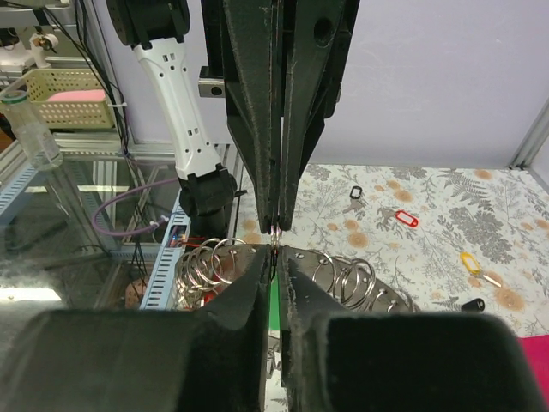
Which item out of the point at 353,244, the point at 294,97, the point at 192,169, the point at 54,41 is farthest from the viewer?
the point at 54,41

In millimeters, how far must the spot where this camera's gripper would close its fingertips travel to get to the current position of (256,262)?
31

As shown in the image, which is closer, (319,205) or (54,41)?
(319,205)

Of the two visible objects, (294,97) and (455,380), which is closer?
(455,380)

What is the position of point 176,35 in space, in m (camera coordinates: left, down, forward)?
(0.137, -0.235, 0.449)

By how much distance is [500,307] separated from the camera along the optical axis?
541 mm

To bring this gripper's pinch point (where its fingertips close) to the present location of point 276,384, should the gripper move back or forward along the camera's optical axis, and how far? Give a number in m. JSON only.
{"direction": "back", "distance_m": 0.047}

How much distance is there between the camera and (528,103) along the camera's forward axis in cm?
77.9

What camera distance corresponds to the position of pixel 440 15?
65.8cm

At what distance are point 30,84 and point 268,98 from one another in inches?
45.15

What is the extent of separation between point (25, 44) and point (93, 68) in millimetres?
677

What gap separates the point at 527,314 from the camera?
0.534 m

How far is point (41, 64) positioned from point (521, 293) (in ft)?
4.931

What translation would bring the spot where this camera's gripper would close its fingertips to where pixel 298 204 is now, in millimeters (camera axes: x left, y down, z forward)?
(-46, -29, 560)

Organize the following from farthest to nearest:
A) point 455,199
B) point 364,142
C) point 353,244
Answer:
point 364,142 > point 455,199 > point 353,244

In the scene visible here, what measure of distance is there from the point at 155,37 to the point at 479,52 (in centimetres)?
65.4

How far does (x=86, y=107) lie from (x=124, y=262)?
0.509 m

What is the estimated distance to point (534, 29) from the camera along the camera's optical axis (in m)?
0.673

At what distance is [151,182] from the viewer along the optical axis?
77.0 centimetres

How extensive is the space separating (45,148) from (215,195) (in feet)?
1.548

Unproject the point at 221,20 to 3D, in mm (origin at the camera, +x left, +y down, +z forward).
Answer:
(25, -84, 148)

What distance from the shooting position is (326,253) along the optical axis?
2.009 ft

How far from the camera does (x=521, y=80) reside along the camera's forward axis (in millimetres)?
743

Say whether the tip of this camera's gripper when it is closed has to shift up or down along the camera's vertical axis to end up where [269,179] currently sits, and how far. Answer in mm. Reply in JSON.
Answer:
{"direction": "up", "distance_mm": 31}

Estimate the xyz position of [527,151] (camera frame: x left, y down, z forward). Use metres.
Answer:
(-0.640, -0.150, 0.850)

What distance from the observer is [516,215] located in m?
0.704

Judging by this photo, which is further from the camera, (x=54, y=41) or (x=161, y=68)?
(x=54, y=41)
